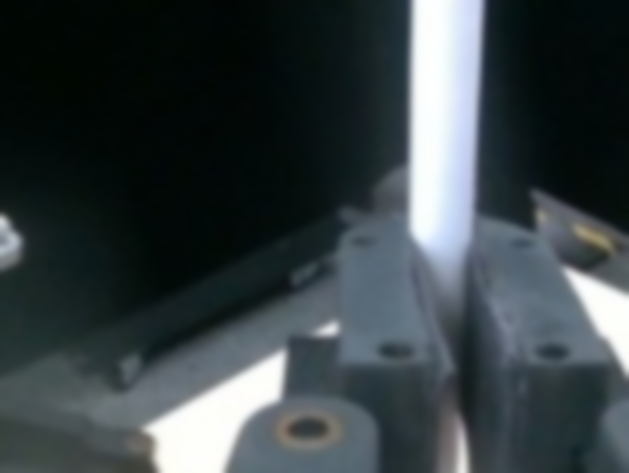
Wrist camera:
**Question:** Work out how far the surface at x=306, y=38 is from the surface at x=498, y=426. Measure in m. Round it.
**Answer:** ~1.5 metres

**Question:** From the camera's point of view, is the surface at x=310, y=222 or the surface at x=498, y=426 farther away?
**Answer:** The surface at x=310, y=222, I'd say.

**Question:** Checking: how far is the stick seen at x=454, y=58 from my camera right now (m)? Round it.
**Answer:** About 0.1 metres from the camera.

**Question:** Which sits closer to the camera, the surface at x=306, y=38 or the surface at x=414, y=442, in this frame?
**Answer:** I'd say the surface at x=414, y=442.

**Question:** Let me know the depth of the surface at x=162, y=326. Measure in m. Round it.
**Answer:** Roughly 1.6 metres.

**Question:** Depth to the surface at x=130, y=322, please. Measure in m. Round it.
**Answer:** I'd estimate 1.5 metres.

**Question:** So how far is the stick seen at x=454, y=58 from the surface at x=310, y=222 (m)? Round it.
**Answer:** About 1.6 metres.

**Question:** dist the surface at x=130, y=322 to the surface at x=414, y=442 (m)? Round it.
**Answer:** That's roughly 1.5 metres.

